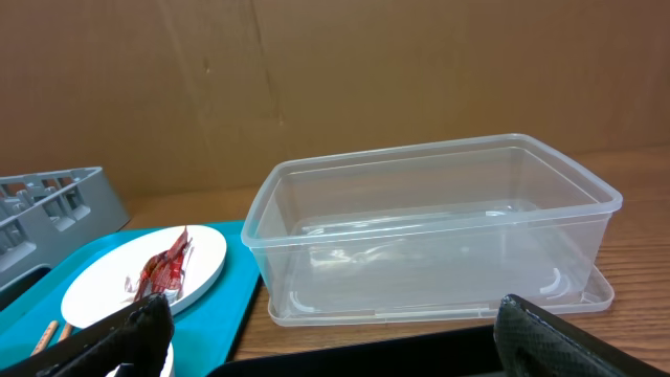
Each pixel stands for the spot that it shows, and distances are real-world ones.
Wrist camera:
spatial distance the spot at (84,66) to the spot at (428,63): 58 cm
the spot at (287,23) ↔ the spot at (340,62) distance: 10 cm
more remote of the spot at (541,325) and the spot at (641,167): The spot at (641,167)
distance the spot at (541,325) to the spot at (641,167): 60 cm
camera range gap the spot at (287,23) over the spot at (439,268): 23 cm
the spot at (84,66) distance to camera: 58 cm
